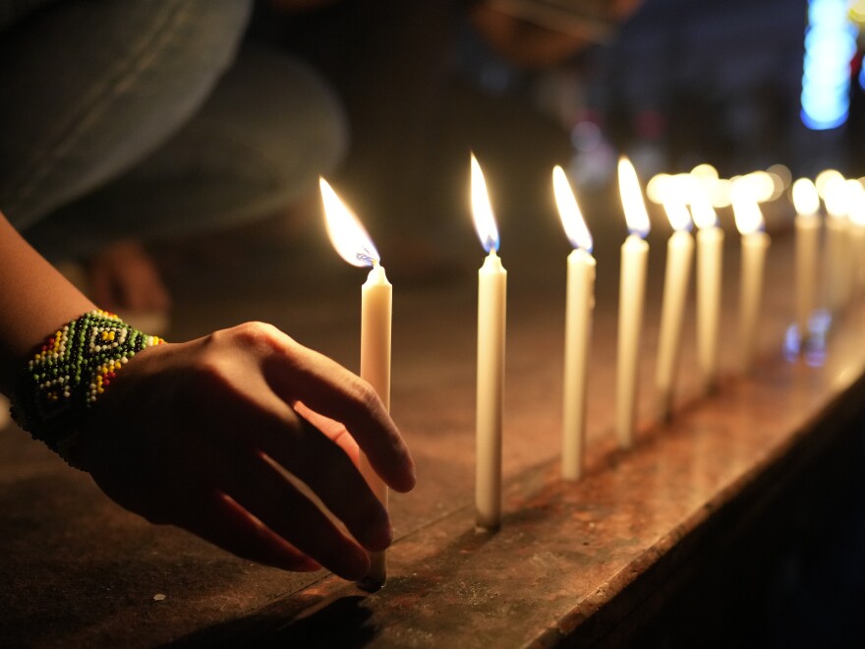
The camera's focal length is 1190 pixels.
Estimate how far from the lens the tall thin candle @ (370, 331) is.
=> approximately 21.2in
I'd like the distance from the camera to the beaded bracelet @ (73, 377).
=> approximately 20.2in
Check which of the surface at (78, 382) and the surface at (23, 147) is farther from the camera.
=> the surface at (23, 147)
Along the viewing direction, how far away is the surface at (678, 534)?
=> approximately 25.1in
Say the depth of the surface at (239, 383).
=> approximately 19.1in
